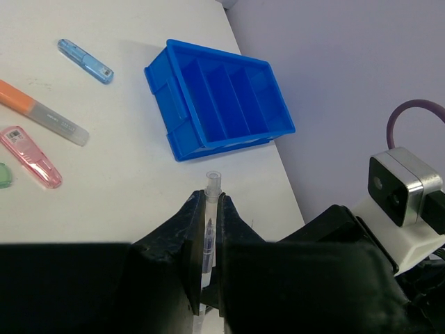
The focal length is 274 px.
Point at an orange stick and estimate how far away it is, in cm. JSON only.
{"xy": [42, 115], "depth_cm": 34.2}
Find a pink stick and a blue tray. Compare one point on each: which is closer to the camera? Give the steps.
Pink stick: pixel (31, 157), depth ≈ 32.2 cm
Blue tray: pixel (218, 97), depth ≈ 61.7 cm
Depths: 32.2 < 61.7
Answer: pink stick
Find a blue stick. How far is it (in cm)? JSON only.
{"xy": [86, 60], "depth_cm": 41.4}
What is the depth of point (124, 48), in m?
0.491
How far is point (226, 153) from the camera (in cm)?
60.1
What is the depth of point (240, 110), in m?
0.593
